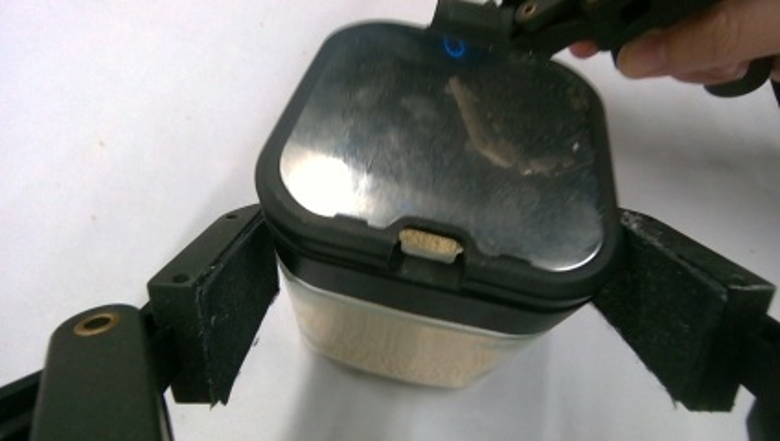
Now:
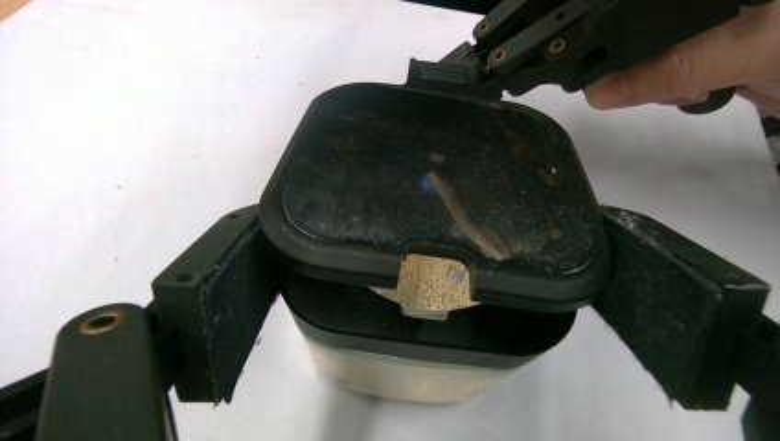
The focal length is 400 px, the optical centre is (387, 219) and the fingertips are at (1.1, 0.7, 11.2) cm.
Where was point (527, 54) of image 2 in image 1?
[559, 7]
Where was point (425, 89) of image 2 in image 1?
[451, 34]
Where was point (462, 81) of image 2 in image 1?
[493, 26]
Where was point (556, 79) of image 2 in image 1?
[591, 34]
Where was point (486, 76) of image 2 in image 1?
[516, 30]
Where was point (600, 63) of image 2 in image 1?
[641, 17]
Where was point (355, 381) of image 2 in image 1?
[342, 346]
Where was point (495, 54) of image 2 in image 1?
[525, 7]
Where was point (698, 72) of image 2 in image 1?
[746, 34]
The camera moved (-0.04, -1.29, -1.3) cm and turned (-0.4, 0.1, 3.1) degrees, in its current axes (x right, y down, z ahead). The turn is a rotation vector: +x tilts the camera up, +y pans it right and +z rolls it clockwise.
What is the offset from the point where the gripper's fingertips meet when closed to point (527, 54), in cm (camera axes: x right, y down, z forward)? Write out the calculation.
Same point in image 1: (559, 7)
Lens distortion: small
Without the rotation = (559, 7) rotated by (0.4, -0.1, -3.1) degrees = (547, -5)
Parallax in y = -5 − 54 = -59 px
Pixels from centre = -5 − 219 = -224 px
Depth = (focal length × move down − pixels from centre × move ahead) ÷ parallax = (400 × (-1.29) − (-224) × (-1.3)) ÷ (-59) = (-516 − 291.2) ÷ (-59) = -807.2 ÷ (-59) = 13.7 cm
Right of the camera = (x − centre x) × depth ÷ focal length = (527 − 387) × 13.7 ÷ 400 = 4.8 cm
Down from the camera = (y − centre y) × depth ÷ focal length = (54 − 219) × 13.7 ÷ 400 = -5.7 cm
From the fingertips = (right, down, depth) − fingertips = (4.8, -5.7, 13.7) − (1.1, 0.7, 11.2) = (3.7, -6.4, 2.5) cm
If I closed now, would that point be between the fingertips? no
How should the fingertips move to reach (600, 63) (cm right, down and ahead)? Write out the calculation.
Same point in image 1: (641, 17)
Lens distortion: small
Without the rotation = (641, 17) rotated by (0.4, -0.1, -3.1) degrees = (630, 0)
Parallax in y = 0 − 63 = -63 px
Pixels from centre = 0 − 219 = -219 px
Depth = (focal length × move down − pixels from centre × move ahead) ÷ parallax = (400 × (-1.29) − (-219) × (-1.3)) ÷ (-63) = (-516 − 284.7) ÷ (-63) = -800.7 ÷ (-63) = 12.7 cm
Right of the camera = (x − centre x) × depth ÷ focal length = (600 − 387) × 12.7 ÷ 400 = 6.8 cm
Down from the camera = (y − centre y) × depth ÷ focal length = (63 − 219) × 12.7 ÷ 400 = -5.0 cm
From the fingertips = (right, down, depth) − fingertips = (6.8, -5.0, 12.7) − (1.1, 0.7, 11.2) = (5.7, -5.7, 1.5) cm
If I closed now, would that point be between the fingertips? no
